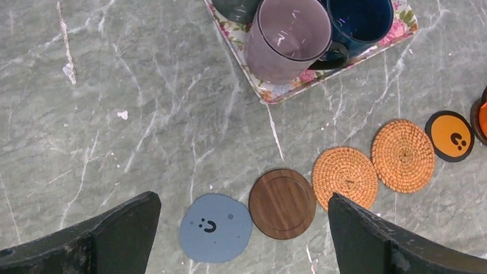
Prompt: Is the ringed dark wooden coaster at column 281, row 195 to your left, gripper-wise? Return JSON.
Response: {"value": false}

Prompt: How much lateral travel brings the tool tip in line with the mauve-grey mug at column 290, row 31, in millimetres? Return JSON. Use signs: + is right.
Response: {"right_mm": 49}

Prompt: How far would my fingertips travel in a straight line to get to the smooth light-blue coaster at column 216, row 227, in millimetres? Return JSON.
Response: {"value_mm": 240}

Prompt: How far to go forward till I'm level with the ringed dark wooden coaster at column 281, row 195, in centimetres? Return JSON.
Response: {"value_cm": 13.7}

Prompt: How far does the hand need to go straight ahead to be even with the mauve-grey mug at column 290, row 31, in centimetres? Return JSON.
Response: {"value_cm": 29.7}

